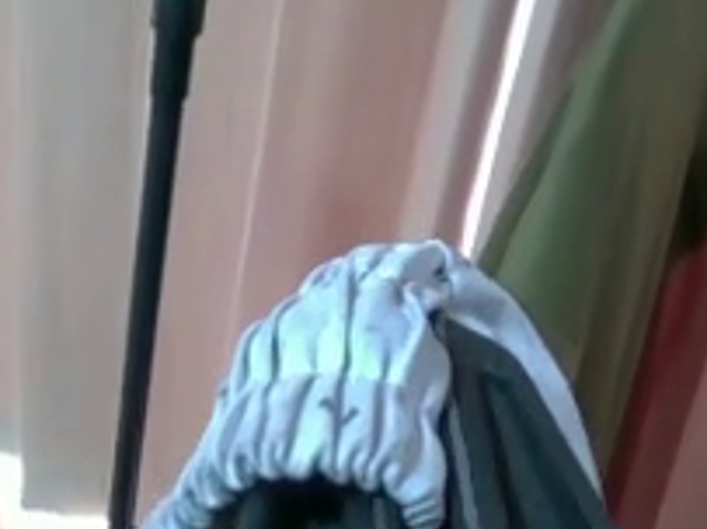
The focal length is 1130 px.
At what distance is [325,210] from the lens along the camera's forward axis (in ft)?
2.610

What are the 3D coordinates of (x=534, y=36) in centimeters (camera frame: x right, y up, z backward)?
(10.6, 13.3, -69.6)

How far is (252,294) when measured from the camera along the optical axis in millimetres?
895

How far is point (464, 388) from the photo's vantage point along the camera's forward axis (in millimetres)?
116

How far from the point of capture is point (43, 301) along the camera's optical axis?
111.3 centimetres

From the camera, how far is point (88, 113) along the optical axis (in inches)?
37.46

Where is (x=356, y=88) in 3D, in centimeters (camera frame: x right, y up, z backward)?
(0.2, 11.2, -75.5)

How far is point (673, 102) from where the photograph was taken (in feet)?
1.628

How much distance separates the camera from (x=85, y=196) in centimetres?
99.3

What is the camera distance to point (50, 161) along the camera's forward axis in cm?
104.1

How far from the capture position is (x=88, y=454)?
1.172 metres
